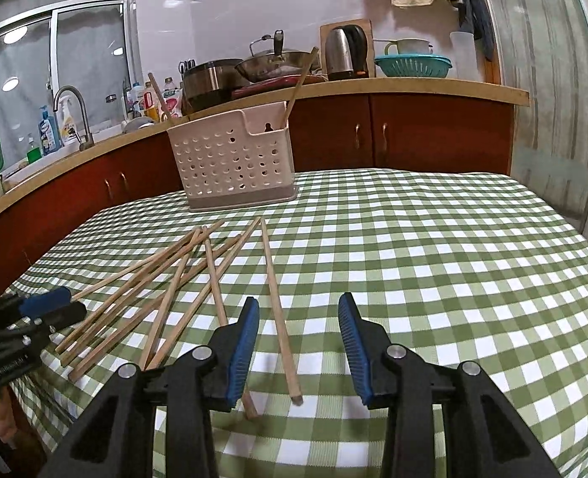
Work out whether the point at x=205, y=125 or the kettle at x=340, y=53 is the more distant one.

kettle at x=340, y=53

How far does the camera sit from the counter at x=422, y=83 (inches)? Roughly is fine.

18

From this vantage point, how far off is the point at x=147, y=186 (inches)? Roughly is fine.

32

